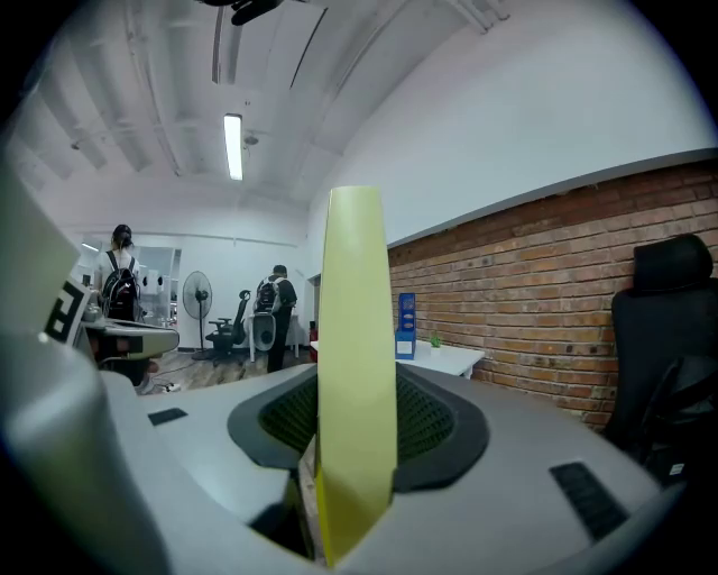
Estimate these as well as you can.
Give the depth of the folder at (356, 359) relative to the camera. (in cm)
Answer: about 8.4 cm
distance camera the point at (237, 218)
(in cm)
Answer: about 274.3 cm
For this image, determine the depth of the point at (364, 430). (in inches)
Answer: about 2.7 in
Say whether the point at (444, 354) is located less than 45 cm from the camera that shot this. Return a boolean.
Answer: false
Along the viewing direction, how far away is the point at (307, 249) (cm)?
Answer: about 332.1 cm
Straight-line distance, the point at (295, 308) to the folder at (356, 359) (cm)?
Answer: about 339.9 cm
